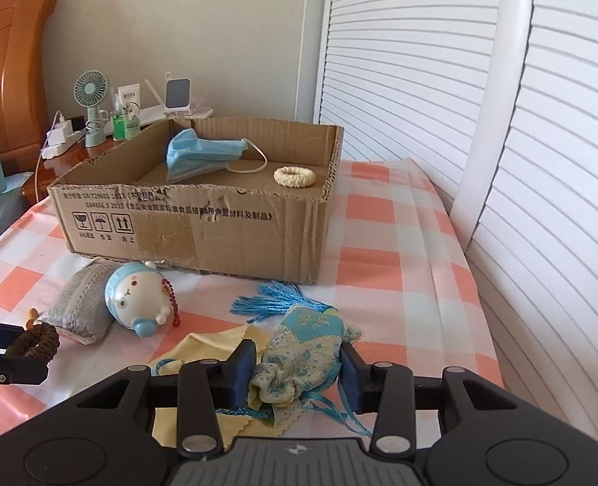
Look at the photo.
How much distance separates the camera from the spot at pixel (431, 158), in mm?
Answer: Roughly 495 mm.
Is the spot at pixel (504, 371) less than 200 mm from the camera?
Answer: no
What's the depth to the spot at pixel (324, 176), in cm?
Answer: The spot at pixel (324, 176) sits about 41.4 cm away.
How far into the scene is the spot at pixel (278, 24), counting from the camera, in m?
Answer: 0.871 m from the camera.
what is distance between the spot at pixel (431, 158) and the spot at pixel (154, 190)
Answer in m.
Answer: The distance is about 0.432 m.
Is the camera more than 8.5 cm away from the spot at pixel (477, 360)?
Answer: yes
